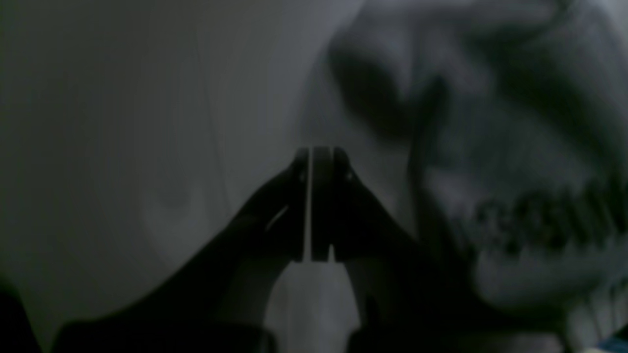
- distance from point column 87, row 80 to point column 332, row 20, in cm?
- 21.1 cm
- 47 cm: is point column 46, row 188 farther than that from the camera? Write 1 for yes and 0 for no.
- 0
- depth of point column 87, row 80
[cm]
- 21.9 cm
- Compute the depth of point column 219, row 85 in camera coordinates. [cm]
- 21.6 cm
- Is point column 346, row 126 more than 30 cm from where the picture was taken? Write 1 for yes and 0 for no.
- 0
- Any idea how far point column 346, row 126 is from point column 219, row 85, in cm?
- 10.9 cm
- how far point column 46, row 188 from point column 36, row 140
[cm]
- 4.2 cm
